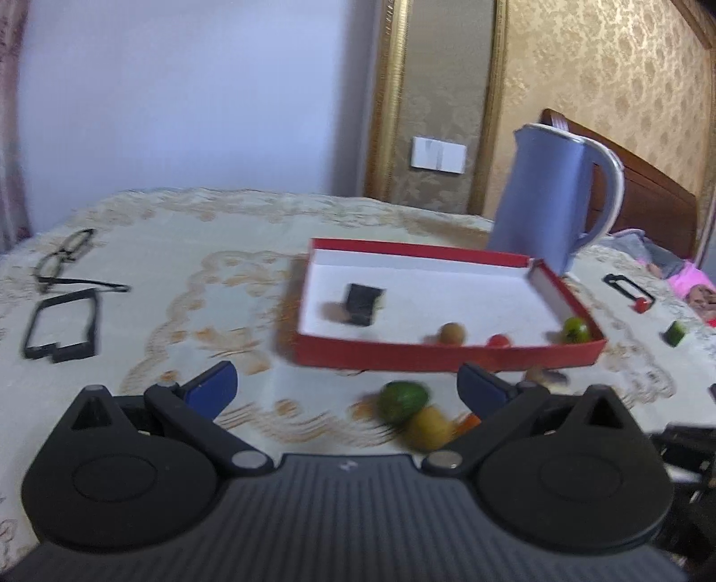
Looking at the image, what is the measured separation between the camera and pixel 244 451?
63 millimetres

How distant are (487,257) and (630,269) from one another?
20.15 inches

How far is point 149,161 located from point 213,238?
2.069 feet

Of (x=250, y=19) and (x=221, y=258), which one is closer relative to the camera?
(x=221, y=258)

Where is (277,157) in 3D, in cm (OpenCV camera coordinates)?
(-21.0, -37.0, 92.4)

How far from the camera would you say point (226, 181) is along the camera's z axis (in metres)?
0.923

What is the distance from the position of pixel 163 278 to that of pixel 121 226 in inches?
9.26

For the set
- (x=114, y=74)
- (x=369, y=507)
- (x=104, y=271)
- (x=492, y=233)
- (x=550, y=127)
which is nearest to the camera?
(x=369, y=507)

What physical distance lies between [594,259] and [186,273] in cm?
77.2

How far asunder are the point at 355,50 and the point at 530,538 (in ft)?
3.469

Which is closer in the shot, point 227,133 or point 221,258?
point 221,258

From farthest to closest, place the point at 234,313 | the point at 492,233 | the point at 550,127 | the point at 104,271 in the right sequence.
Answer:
the point at 492,233 → the point at 550,127 → the point at 104,271 → the point at 234,313

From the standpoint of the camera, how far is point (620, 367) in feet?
0.924

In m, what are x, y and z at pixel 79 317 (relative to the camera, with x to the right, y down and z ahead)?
(-0.283, 0.036, 0.266)

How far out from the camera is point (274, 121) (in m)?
0.873

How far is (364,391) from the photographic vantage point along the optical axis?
247mm

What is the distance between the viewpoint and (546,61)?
0.850 metres

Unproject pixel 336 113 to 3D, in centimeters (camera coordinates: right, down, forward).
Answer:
(-3.5, -50.1, 89.4)

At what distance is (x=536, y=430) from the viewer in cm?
7.6

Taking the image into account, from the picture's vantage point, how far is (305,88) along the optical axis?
842mm

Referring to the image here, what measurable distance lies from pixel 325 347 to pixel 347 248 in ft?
0.610

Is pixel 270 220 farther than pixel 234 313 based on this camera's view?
Yes

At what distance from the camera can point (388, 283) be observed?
388 millimetres
